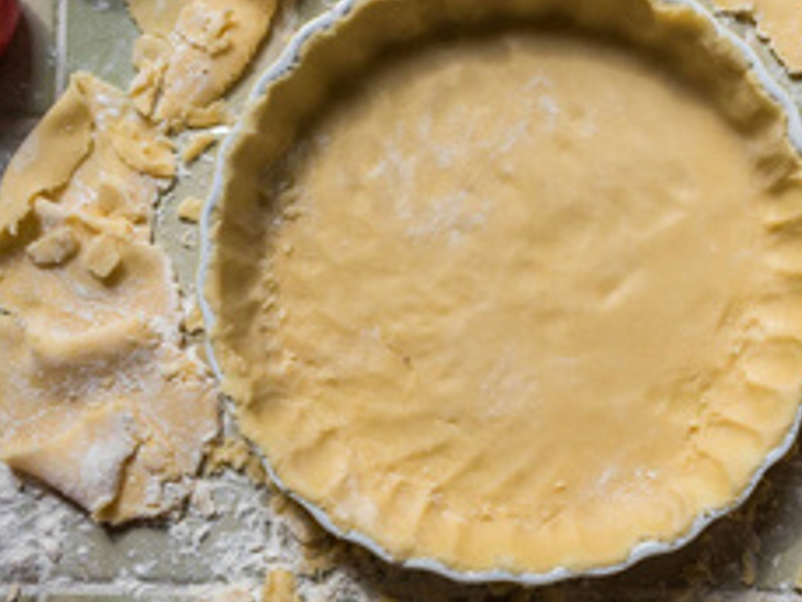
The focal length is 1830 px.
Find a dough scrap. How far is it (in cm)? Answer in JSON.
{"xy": [89, 316], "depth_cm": 79.9}
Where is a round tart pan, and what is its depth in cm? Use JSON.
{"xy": [516, 267], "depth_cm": 78.7}
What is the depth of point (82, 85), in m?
0.803
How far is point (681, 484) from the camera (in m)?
0.773
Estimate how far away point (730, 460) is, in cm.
76.6
